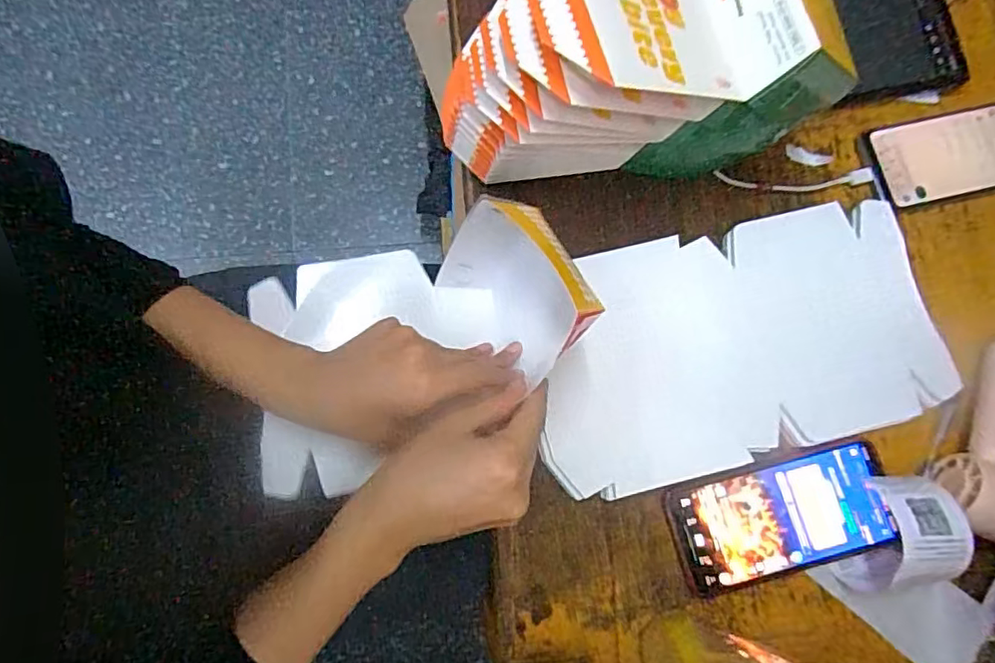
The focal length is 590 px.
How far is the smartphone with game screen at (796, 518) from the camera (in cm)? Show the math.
Endpoints: (672, 530), (882, 472)
Real span ≈ 16.2 cm
Apparent span = sqrt((882 - 672)^2 + (530 - 472)^2) = 218 px
Depth = focal length * real span / apparent span = 590 * 16.2 / 218 = 43.8 cm
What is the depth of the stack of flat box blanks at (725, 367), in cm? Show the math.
Endpoints: (542, 447), (948, 346)
Real span ≈ 32.9 cm
Apparent span = sqrt((948 - 542)^2 + (447 - 346)^2) = 418 px
Depth = focal length * real span / apparent span = 590 * 32.9 / 418 = 46.4 cm
